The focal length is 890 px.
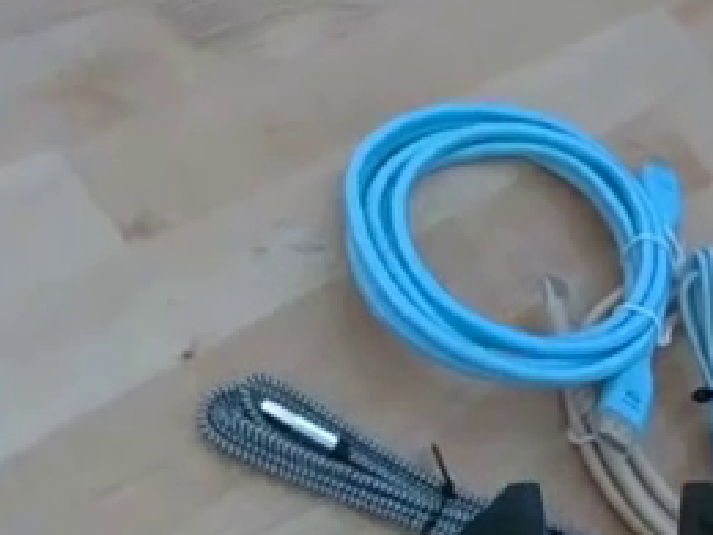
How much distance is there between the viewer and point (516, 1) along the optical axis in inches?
17.22

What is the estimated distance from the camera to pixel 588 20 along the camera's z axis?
44.3 centimetres

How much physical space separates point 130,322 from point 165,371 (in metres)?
0.02

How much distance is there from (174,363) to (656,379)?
0.19m

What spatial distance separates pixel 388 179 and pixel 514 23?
0.13 m

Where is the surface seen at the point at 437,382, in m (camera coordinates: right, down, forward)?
(0.031, 0.044, 0.337)

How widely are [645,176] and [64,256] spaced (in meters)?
0.23

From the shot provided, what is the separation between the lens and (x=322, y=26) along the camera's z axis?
404 millimetres

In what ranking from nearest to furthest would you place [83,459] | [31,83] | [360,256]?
[83,459], [360,256], [31,83]

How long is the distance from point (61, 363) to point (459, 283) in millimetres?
147

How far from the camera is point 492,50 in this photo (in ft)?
1.38

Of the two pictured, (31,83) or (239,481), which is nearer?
(239,481)

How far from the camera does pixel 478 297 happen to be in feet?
1.17

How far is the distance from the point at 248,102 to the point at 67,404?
14.0cm

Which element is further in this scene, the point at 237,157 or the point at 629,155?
the point at 629,155

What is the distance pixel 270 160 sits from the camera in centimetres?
36.6

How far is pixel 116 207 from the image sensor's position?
1.130 feet

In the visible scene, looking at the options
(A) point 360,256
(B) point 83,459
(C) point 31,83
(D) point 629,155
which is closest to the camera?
(B) point 83,459

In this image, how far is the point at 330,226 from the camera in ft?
1.18

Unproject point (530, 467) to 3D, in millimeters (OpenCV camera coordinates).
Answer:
(66, 76, 328)

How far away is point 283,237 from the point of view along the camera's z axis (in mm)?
352

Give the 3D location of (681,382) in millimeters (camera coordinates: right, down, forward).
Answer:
(137, 48, 357)

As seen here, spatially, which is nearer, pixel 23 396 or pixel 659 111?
pixel 23 396
